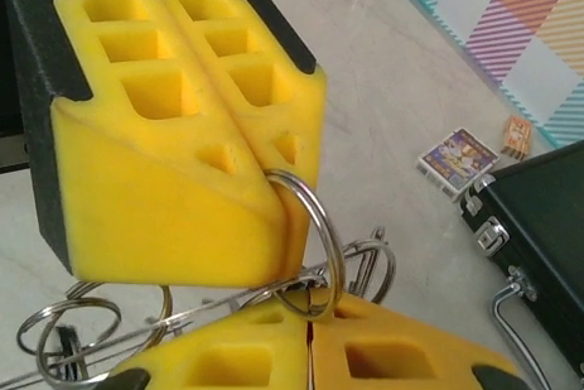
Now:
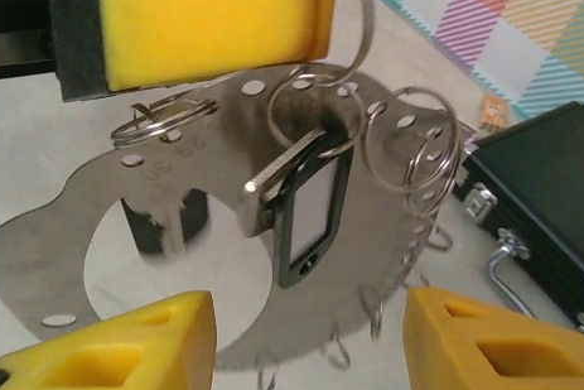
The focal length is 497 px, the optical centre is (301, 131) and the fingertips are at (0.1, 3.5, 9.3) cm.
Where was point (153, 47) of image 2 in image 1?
[115, 252]
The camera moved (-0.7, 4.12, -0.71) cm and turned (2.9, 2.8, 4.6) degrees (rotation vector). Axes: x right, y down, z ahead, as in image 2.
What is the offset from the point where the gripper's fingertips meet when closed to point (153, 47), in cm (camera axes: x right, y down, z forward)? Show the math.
Match in image 1: (115, 252)
Lens distortion: small
Without the rotation = (115, 252) rotated by (-2.9, -2.8, -4.6) degrees = (96, 298)
Shift in y = 298 - 47 = 251 px
Pixels from centre = 298 - 131 = 167 px
Depth = (focal length * move down - pixels from centre * move ahead) / shift = (497 * 4.12 - 167 * (-0.71)) / 251 = (2047.64 - (-118.57)) / 251 = 2166.21 / 251 = 8.6 cm
Right of the camera = (x - centre x) * depth / focal length = (153 - 301) * 8.6 / 497 = -2.6 cm
Down from the camera = (y - centre y) * depth / focal length = (47 - 131) * 8.6 / 497 = -1.5 cm
From the fingertips = (right, down, depth) - fingertips = (-2.6, -1.5, 8.6) - (0.1, 3.5, 9.3) = (-2.7, -5.0, -0.7) cm
If I closed now, would that point be between the fingertips? no
